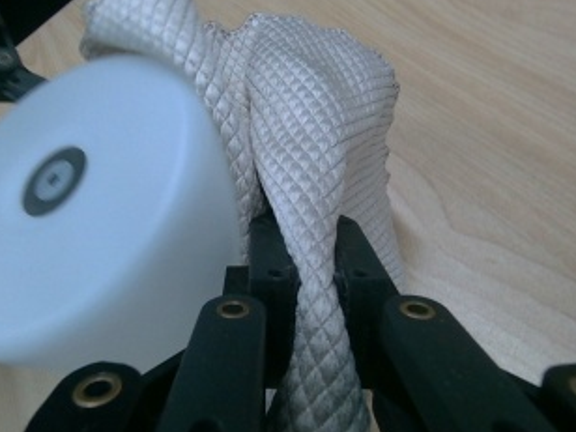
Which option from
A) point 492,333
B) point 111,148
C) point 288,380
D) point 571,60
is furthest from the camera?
point 571,60

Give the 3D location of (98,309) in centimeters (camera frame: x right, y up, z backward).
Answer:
(-3.8, -1.9, -7.9)

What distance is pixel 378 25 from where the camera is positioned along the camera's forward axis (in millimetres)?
254

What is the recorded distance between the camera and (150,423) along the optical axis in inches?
2.18

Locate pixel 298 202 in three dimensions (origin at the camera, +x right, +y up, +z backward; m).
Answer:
(0.002, 0.003, -0.086)

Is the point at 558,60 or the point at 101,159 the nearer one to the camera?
the point at 101,159

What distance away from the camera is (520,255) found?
0.546ft

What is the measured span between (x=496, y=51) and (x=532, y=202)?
0.297 ft

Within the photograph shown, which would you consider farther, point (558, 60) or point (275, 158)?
point (558, 60)

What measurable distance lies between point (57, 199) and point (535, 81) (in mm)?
213

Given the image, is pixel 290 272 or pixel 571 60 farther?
pixel 571 60

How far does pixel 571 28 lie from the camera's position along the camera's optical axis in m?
0.208

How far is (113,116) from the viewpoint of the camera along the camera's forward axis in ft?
0.320

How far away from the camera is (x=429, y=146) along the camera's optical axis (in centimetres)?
20.3

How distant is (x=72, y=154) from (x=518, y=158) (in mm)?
179

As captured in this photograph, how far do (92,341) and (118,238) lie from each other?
2.2cm

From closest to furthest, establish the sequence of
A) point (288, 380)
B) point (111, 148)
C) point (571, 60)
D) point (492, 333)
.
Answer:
point (288, 380), point (111, 148), point (492, 333), point (571, 60)

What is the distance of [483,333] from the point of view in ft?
0.517

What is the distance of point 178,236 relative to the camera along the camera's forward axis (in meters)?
0.086

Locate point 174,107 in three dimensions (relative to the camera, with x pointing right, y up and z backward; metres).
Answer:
(-0.026, 0.025, -0.092)

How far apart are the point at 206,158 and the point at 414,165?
0.135 meters

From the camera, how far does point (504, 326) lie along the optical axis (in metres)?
0.156

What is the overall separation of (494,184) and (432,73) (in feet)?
0.247
